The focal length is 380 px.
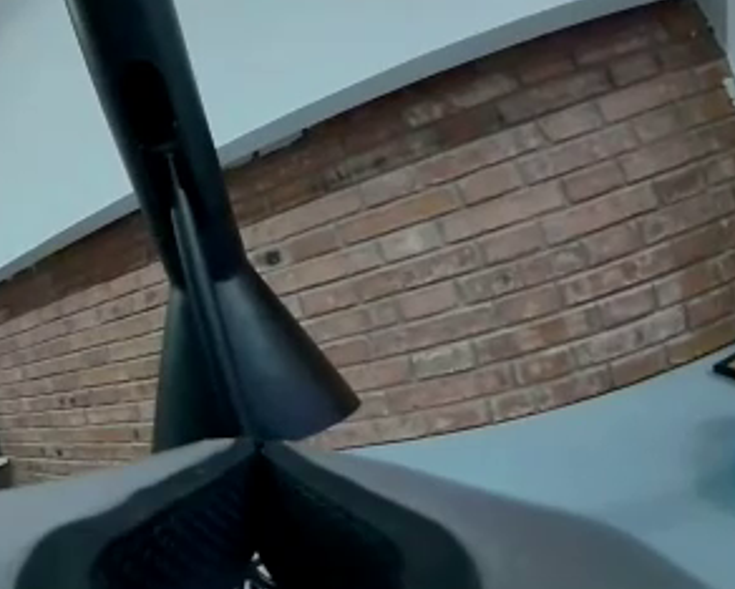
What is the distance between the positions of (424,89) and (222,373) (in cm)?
73.2

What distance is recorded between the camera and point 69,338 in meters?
0.913

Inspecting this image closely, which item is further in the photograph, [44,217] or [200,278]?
[44,217]

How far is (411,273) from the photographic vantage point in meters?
0.756

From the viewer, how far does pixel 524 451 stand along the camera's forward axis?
0.640 meters

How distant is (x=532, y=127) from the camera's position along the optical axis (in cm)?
69.4

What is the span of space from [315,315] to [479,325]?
32.2 centimetres

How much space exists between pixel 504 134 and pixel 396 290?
36.3cm

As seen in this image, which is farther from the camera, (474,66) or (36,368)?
(36,368)

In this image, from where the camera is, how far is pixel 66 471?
976 millimetres

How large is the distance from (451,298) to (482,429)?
264 mm

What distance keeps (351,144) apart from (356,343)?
40.4 centimetres

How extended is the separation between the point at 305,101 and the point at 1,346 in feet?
4.598

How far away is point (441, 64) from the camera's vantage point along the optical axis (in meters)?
0.633

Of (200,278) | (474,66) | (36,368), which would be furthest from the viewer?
(36,368)

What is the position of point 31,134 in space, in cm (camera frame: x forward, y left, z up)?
(72.1, 90.9, 44.6)

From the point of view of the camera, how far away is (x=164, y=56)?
0.116 m

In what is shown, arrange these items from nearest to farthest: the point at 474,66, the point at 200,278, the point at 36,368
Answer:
the point at 200,278 < the point at 474,66 < the point at 36,368

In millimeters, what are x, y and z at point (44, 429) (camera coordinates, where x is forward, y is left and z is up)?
(976, 1077, -513)

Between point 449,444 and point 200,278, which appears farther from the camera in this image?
point 449,444

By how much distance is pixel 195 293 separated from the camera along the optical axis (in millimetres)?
145

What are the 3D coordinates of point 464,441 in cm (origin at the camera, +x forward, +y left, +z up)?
(73.5, -19.1, -27.8)

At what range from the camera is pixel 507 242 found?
0.727 meters
